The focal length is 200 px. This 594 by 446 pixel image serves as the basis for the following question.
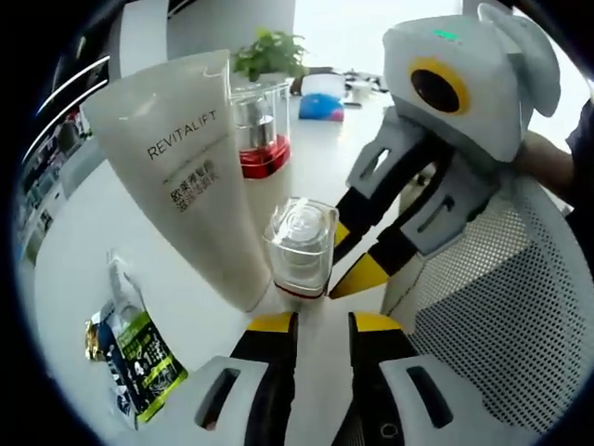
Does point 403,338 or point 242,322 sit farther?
point 242,322

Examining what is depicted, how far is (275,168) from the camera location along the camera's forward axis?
4.08 inches

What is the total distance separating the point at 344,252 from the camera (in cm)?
12.8

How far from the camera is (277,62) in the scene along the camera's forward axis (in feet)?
1.87

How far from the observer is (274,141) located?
0.10 metres

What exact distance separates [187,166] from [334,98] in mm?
554

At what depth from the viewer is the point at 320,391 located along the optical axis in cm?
12.0

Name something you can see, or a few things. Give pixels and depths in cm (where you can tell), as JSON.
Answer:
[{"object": "potted plant", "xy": [269, 51]}, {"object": "tall white Revitalift tube", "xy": [186, 158], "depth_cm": 5.3}, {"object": "small clear bottle", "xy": [300, 243]}]

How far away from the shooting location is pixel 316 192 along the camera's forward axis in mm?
277

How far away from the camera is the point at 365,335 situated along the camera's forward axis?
0.08 metres

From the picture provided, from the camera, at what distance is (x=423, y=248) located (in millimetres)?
93

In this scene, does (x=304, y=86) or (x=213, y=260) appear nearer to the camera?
(x=213, y=260)

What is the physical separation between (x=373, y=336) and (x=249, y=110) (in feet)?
0.40

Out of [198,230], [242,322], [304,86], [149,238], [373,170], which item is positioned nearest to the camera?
[198,230]

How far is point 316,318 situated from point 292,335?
8.6 cm

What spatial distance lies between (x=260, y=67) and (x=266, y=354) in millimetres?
893

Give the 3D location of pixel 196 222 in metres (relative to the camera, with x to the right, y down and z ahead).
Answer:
(-0.045, -0.002, 0.064)

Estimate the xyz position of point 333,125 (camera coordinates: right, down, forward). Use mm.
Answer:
(45, -272, 473)
